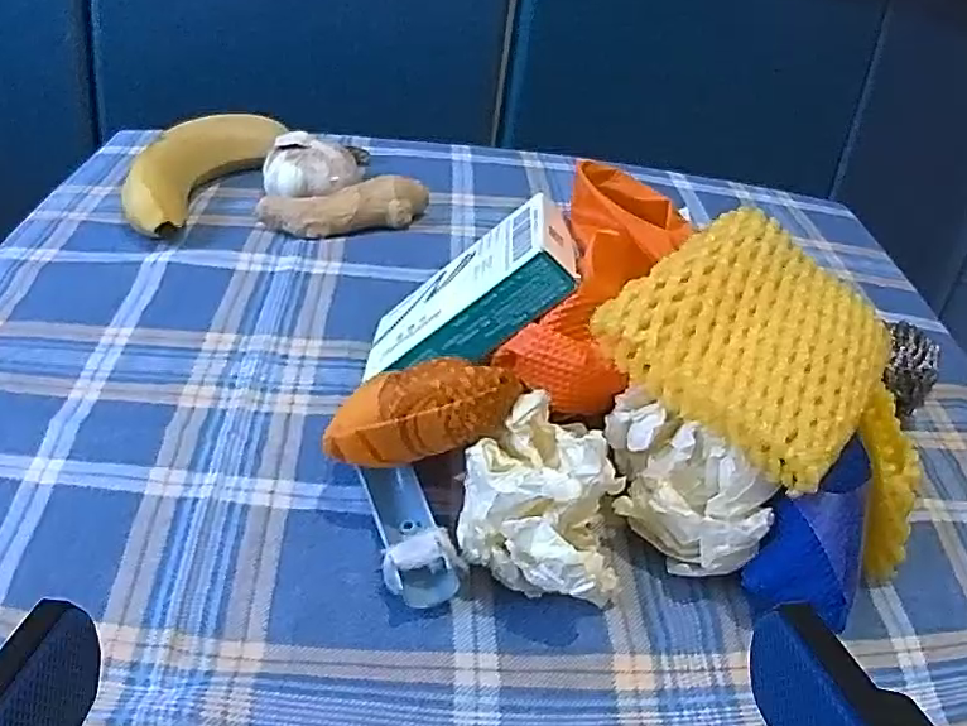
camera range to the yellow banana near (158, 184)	0.384 meters
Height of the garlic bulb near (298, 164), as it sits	0.033 meters
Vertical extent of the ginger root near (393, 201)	0.022 meters
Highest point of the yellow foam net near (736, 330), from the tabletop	0.092 meters
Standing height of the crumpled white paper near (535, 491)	0.047 meters
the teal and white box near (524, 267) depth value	0.256 meters
